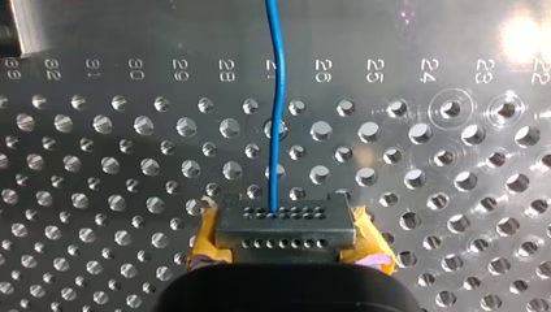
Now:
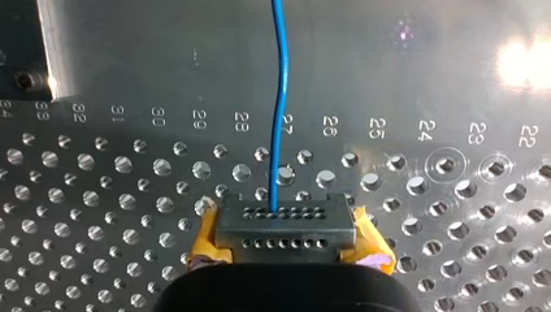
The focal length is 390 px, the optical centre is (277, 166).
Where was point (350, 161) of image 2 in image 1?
[346, 111]
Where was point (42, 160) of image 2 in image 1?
[17, 123]
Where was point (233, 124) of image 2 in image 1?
[217, 73]
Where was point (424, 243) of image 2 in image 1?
[429, 197]
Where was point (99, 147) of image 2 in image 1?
[76, 106]
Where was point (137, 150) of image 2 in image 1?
[116, 107]
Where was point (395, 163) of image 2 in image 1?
[396, 110]
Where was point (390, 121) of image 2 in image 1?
[388, 62]
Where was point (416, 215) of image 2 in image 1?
[419, 165]
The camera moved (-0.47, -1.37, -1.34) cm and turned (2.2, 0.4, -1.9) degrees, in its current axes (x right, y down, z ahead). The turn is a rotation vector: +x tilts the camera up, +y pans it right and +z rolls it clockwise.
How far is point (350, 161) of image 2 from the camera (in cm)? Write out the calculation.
Same point in image 1: (346, 111)
Lens distortion: small
With the camera's turn undone = (346, 111) rotated by (-2.2, -0.4, 1.9) degrees = (344, 129)
Disparity in y = 129 - 161 = -32 px
Pixels from centre = 129 - 166 = -37 px
Depth = (focal length · move down - pixels from centre · move ahead) / disparity = (390 · (-1.37) - (-37) · (-1.34)) / (-32) = (-534.3 - 49.58) / (-32) = -583.88 / (-32) = 18.2 cm
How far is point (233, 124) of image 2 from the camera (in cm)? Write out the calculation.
Same point in image 1: (217, 73)
Lens distortion: small
With the camera's turn undone = (217, 73) rotated by (-2.2, -0.4, 1.9) degrees = (218, 87)
Disparity in y = 87 - 124 = -37 px
Pixels from centre = 87 - 166 = -79 px
Depth = (focal length · move down - pixels from centre · move ahead) / disparity = (390 · (-1.37) - (-79) · (-1.34)) / (-37) = (-534.3 - 105.86) / (-37) = -640.16 / (-37) = 17.3 cm
